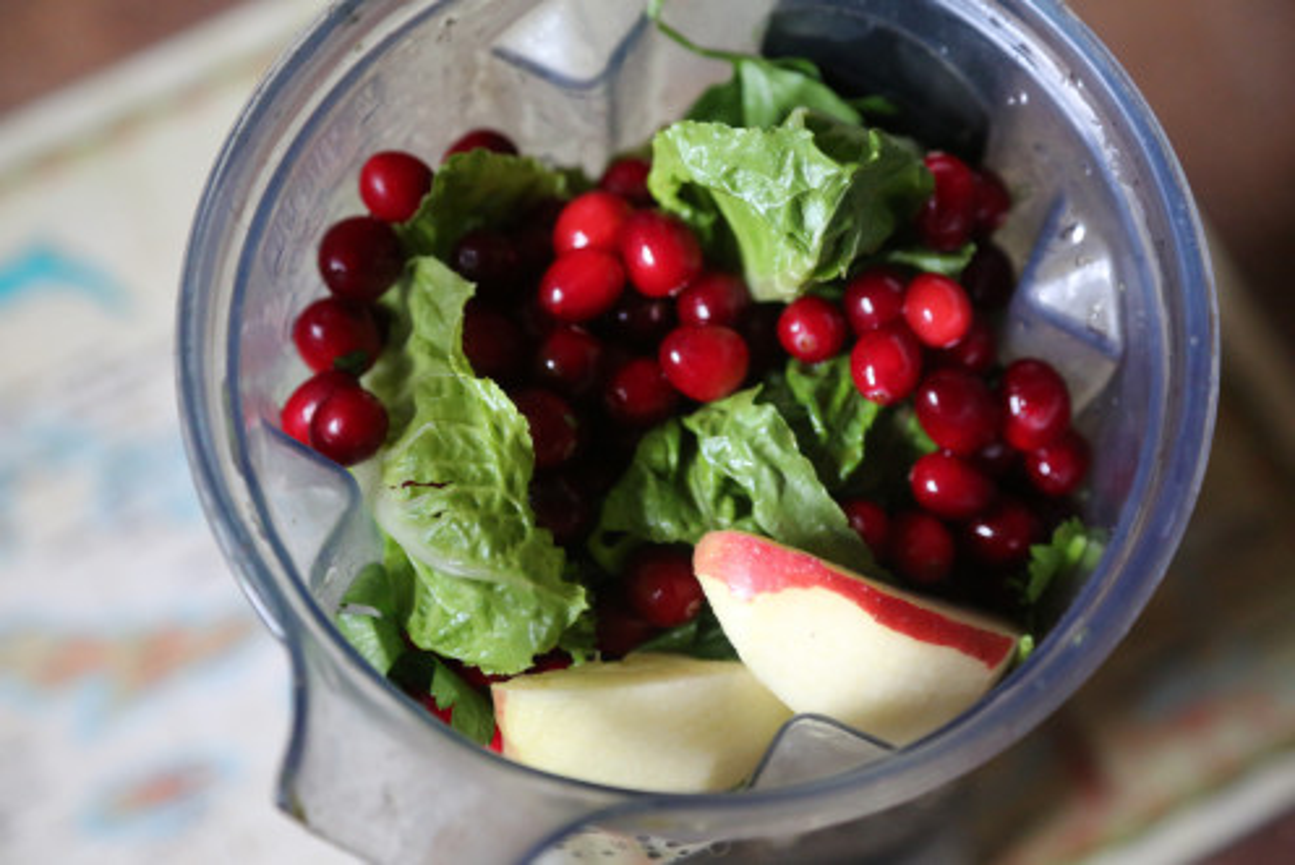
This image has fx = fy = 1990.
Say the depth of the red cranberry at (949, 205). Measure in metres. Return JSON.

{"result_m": 0.348}

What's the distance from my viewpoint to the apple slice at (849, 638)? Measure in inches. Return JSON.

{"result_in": 12.2}

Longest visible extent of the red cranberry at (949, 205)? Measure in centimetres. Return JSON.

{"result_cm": 1.7}

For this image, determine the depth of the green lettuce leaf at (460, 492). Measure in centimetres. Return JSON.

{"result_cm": 32.0}

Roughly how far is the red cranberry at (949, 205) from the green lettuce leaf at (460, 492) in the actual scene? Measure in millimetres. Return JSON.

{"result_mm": 101}

